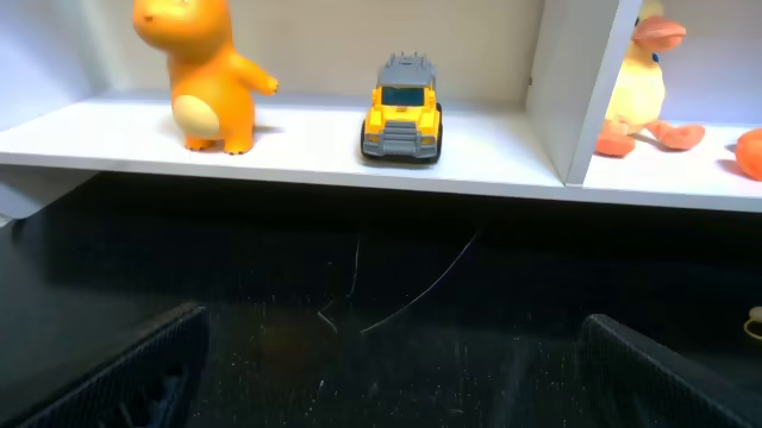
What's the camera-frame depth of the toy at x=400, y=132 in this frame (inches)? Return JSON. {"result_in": 11.3}
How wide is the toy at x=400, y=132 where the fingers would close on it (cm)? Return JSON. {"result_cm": 5.4}
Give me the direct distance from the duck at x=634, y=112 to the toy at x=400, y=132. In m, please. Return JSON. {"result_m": 0.201}
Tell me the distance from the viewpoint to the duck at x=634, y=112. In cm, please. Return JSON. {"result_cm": 31.8}
